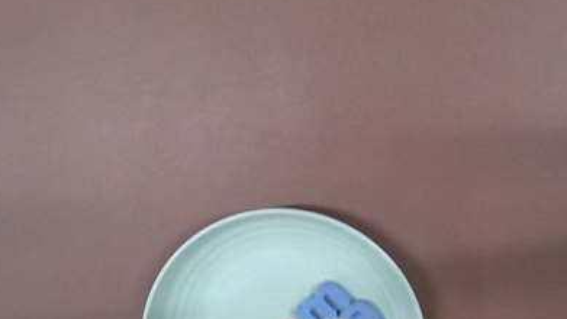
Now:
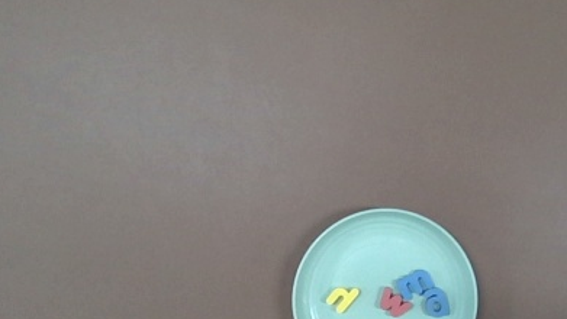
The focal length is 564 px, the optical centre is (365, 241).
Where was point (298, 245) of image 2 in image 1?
[140, 306]
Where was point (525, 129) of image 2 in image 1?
[410, 10]
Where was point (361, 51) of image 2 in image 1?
out of view
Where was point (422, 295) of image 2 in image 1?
[340, 317]
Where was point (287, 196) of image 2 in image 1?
[96, 242]
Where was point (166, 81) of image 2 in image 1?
out of view
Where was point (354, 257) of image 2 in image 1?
[223, 296]
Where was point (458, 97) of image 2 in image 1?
out of view
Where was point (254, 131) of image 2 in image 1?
[9, 165]
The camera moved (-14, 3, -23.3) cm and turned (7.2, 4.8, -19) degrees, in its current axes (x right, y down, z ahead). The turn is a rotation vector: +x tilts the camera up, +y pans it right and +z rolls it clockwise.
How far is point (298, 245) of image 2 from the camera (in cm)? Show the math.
In image 1: (140, 306)
Lens distortion: small
Corrected for the turn = (140, 306) rotated by (-7.2, -4.8, 19) degrees = (59, 292)
Parallax in x = 59 - 298 = -239 px
Pixels from centre = 59 - 365 = -306 px
Depth = (focal length * move right - pixels from centre * move ahead) / parallax = (564 * (-14) - (-306) * (-23.3)) / (-239) = (-7896 - 7129.8) / (-239) = -15025.8 / (-239) = 62.9 cm
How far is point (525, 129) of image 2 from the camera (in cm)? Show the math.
In image 1: (410, 10)
Lens distortion: small
Corrected for the turn = (410, 10) rotated by (-7.2, -4.8, 19) degrees = (421, 107)
Parallax in x = 421 - 525 = -104 px
Pixels from centre = 421 - 365 = 56 px
Depth = (focal length * move right - pixels from centre * move ahead) / parallax = (564 * (-14) - 56 * (-23.3)) / (-104) = (-7896 - (-1304.8)) / (-104) = -6591.2 / (-104) = 63.4 cm
